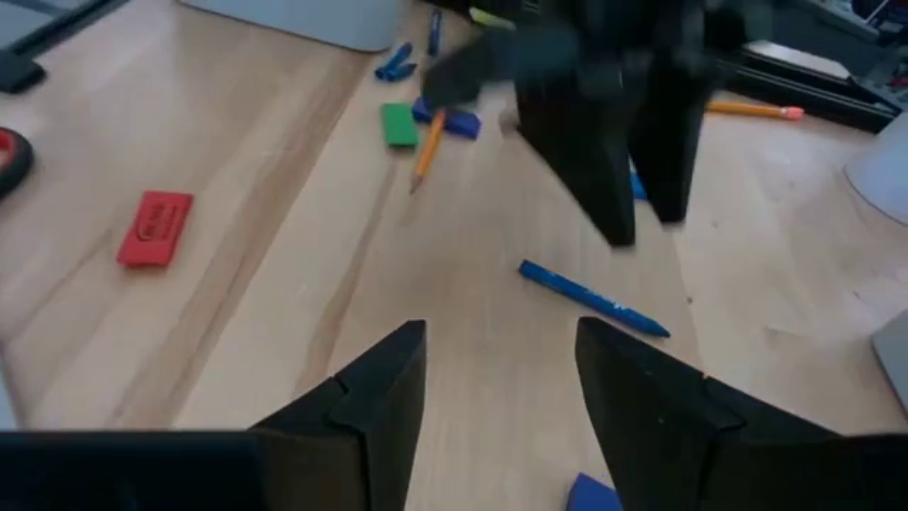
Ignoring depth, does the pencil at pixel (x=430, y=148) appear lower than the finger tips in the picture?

No

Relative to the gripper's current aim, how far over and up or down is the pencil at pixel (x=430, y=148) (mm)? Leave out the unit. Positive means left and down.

(28, -18)

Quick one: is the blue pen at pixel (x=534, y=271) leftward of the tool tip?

No

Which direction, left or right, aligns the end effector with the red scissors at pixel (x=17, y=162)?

left

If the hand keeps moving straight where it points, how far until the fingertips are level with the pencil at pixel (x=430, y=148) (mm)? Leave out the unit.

207

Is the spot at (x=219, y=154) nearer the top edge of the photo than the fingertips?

Yes

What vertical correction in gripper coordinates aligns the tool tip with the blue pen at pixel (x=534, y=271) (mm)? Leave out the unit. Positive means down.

40

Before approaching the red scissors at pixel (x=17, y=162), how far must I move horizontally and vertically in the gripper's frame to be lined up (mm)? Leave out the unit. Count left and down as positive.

(226, -21)

